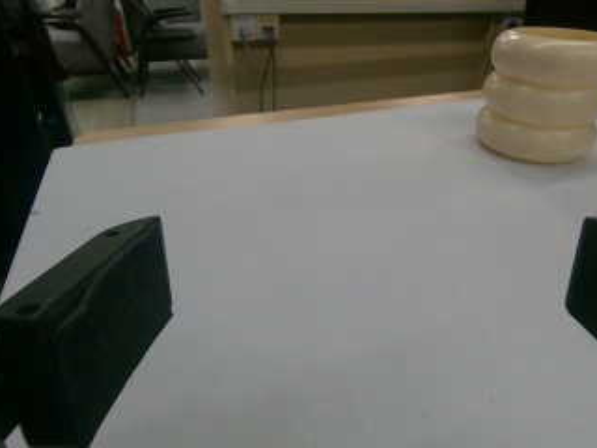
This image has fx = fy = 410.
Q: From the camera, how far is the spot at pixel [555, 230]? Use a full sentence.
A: The camera sees the spot at pixel [555, 230] at a depth of 25.7 cm.
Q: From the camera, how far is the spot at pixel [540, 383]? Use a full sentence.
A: The camera sees the spot at pixel [540, 383] at a depth of 16.1 cm.
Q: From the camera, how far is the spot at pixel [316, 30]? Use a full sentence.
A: The camera sees the spot at pixel [316, 30] at a depth of 152.3 cm.
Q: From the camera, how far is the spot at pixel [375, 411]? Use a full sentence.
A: The camera sees the spot at pixel [375, 411] at a depth of 15.4 cm.
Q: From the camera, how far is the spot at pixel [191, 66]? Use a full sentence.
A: The camera sees the spot at pixel [191, 66] at a depth of 351.2 cm.
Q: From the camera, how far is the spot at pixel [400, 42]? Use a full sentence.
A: The camera sees the spot at pixel [400, 42] at a depth of 161.8 cm.
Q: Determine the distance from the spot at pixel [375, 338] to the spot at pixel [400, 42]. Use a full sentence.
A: Taking depth into account, the spot at pixel [375, 338] and the spot at pixel [400, 42] are 168.0 cm apart.
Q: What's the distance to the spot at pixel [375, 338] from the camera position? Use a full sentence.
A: The camera depth at the spot at pixel [375, 338] is 18.5 cm.
